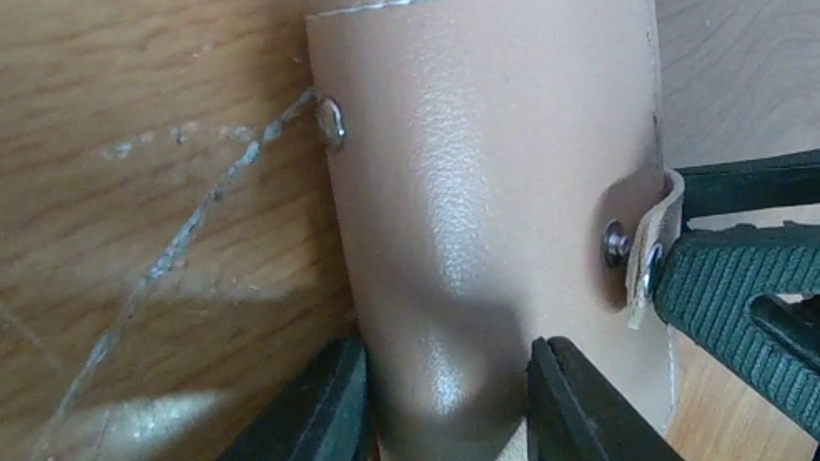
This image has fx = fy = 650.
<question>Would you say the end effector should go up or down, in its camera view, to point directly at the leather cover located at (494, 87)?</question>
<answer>up</answer>
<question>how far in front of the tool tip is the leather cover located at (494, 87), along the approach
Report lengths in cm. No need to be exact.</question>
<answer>1</answer>
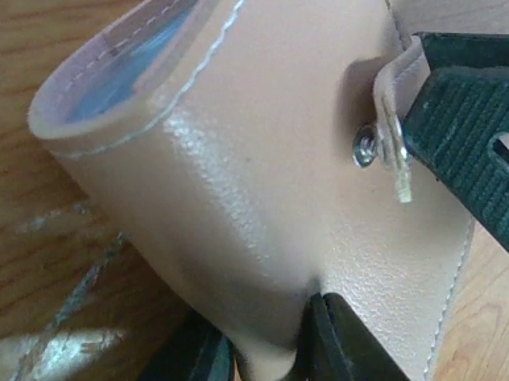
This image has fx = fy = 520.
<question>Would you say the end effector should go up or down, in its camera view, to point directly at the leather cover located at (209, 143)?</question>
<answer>up</answer>
